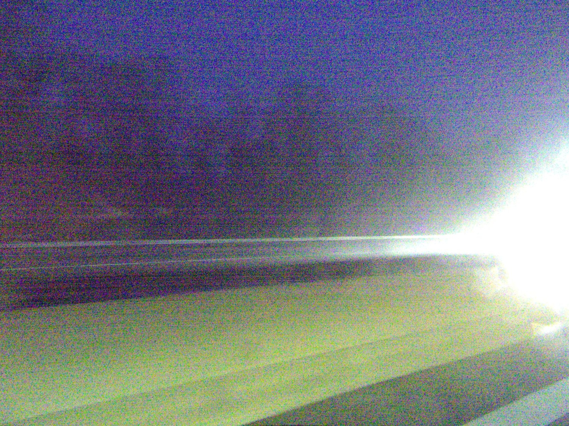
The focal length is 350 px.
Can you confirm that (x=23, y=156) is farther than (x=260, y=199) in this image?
No

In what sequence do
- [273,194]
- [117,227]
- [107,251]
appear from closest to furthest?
[107,251] → [117,227] → [273,194]

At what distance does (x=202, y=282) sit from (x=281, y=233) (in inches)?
1387

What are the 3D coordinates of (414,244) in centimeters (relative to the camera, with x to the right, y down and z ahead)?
(207, 48, 551)

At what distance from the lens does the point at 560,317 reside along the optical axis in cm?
488

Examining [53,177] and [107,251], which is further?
[53,177]

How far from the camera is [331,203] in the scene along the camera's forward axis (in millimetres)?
46911

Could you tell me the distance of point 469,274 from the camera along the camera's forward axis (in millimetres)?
4249

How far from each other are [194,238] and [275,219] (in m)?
13.2

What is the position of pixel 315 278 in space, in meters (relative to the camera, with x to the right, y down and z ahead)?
(0.31, 0.63, 3.46)

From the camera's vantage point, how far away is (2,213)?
93.8 ft

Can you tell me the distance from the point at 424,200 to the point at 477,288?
52844mm

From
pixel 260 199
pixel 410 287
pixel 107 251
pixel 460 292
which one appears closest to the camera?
pixel 410 287

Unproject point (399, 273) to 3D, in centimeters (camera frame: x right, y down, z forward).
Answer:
(124, 63, 371)

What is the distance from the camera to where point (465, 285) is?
416cm

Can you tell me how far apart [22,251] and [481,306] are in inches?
1089

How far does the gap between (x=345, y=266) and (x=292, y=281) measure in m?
1.14

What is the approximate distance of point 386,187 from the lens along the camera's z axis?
55.9m

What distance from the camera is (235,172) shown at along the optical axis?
53466mm

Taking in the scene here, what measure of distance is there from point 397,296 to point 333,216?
143 ft

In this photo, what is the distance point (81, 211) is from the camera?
104 feet

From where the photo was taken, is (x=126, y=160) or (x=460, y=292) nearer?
(x=460, y=292)

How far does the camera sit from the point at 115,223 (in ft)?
104
